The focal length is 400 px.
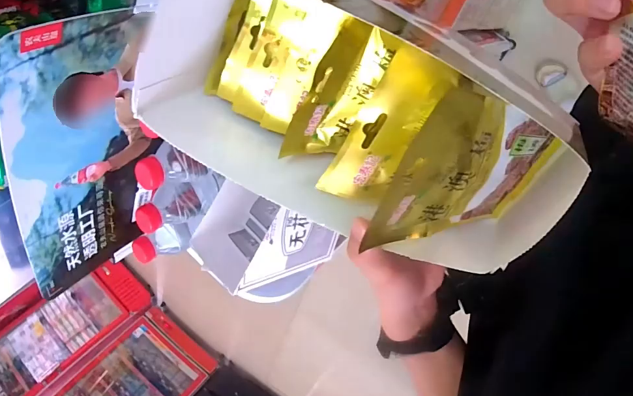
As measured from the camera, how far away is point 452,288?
12.80 inches

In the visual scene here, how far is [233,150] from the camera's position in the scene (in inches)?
10.14

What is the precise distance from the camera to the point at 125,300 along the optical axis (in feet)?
9.863

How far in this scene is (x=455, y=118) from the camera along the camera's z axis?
0.567 ft

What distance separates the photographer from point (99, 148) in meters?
0.352

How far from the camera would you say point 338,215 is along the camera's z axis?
9.98 inches

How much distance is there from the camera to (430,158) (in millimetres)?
188
